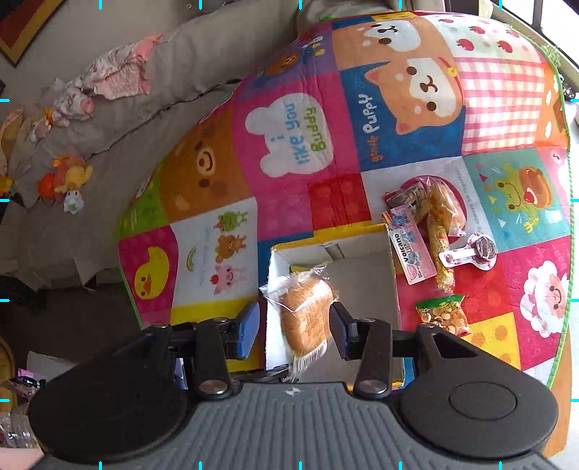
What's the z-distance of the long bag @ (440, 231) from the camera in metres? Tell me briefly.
0.352 m from the camera.
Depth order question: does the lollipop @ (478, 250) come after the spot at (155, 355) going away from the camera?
Yes
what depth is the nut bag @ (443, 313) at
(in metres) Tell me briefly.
I'd say 0.321 m.
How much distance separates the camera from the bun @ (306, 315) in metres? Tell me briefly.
0.331 m.
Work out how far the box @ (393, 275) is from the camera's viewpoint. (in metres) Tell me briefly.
The box @ (393, 275) sits about 0.350 m away.
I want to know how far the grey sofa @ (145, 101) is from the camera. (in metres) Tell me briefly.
The grey sofa @ (145, 101) sits about 0.911 m away.
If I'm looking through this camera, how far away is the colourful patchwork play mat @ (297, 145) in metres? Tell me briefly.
Around 0.424 m.
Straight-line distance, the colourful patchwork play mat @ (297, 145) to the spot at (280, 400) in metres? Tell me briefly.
It's about 0.422 m.
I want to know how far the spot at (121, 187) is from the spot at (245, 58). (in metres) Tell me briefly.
I'd say 0.689 m.
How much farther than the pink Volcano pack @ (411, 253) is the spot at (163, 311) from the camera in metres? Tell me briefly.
The spot at (163, 311) is 0.134 m farther back.
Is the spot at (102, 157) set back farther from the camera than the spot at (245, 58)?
Yes
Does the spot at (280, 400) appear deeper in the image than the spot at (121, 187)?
No
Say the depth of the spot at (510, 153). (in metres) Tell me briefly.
I'd say 0.373 m.
